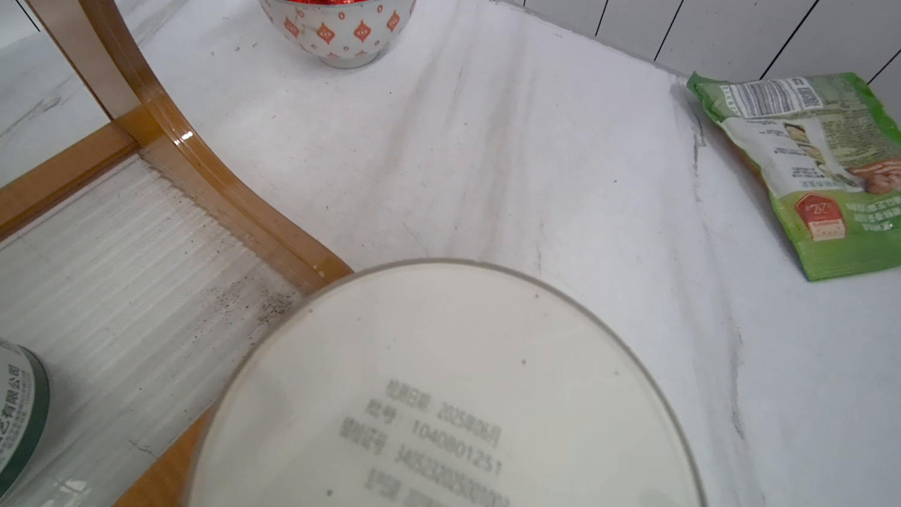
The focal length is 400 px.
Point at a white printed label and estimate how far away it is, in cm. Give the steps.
Location: (776, 96)
Endpoints: (726, 102), (816, 93)
Size in the image = sqrt((816 - 726)**2 + (102 - 93)**2) = 90 px
Physical size ~ 5.6 cm
Depth = focal length * physical size / size in the image = 400 * 5.6 / 90 = 24.9 cm
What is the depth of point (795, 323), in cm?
19.0
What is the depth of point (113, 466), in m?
0.154
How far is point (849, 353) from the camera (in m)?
0.182
